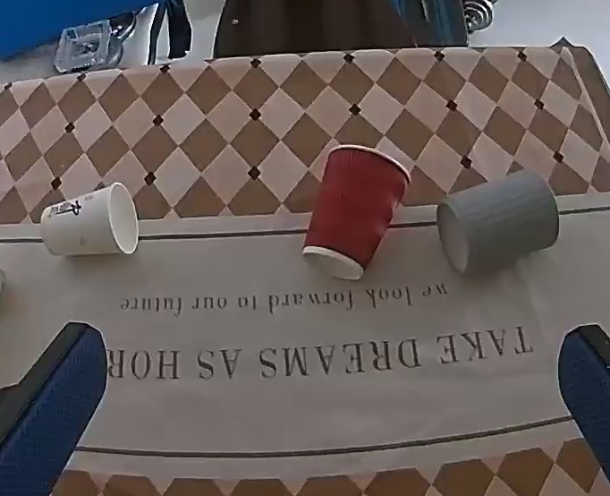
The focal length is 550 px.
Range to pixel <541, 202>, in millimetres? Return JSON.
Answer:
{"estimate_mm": 486}
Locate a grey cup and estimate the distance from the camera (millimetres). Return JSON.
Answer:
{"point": [497, 221], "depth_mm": 485}
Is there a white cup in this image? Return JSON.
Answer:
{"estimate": true}
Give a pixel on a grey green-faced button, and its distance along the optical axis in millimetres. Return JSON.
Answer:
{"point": null, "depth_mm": null}
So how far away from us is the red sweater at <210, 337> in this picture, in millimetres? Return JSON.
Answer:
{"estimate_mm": null}
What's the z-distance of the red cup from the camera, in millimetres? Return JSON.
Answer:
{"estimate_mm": 506}
